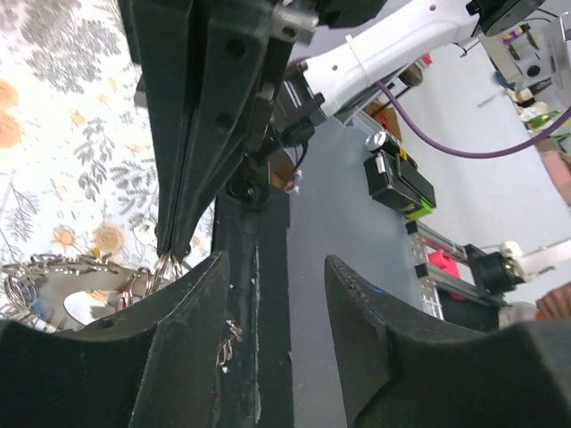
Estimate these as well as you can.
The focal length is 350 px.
- Which is farther from the spot the photo was taken from, the point at (547, 177) or the point at (256, 138)?
- The point at (547, 177)
- What is the direct line distance between the point at (290, 93) and the point at (472, 86)?
- 2.63 m
- The point at (489, 137) to the point at (256, 138), how far?
- 2.62 m
- the depth at the point at (472, 86)?
- 2.52 m
- how much deeper in the frame is the point at (484, 113) than the point at (290, 93)
- 1.97 m
